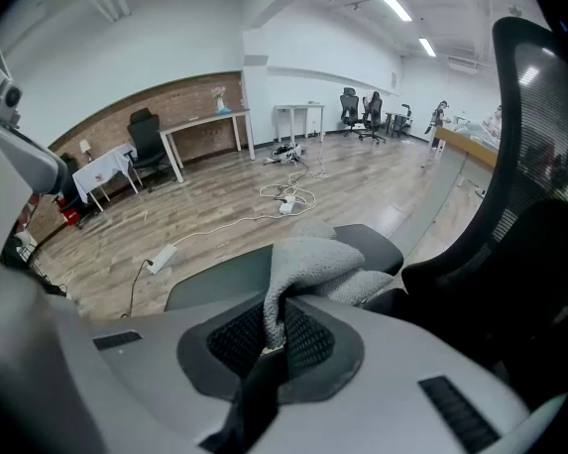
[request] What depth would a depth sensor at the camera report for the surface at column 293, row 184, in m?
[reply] 1.51 m
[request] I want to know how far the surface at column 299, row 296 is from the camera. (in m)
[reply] 0.10 m
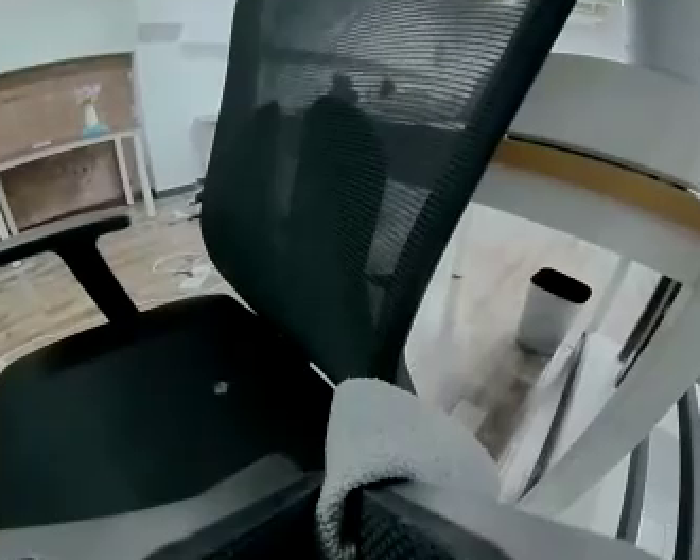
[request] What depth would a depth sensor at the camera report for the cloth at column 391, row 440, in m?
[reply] 0.09 m
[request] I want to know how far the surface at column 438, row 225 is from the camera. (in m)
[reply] 0.20 m
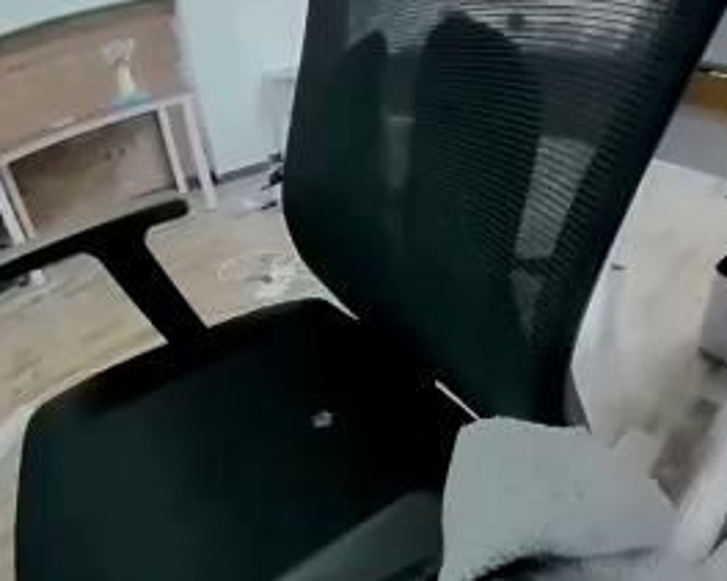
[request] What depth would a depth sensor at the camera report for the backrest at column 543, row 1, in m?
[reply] 0.20 m
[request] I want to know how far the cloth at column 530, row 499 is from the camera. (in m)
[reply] 0.09 m
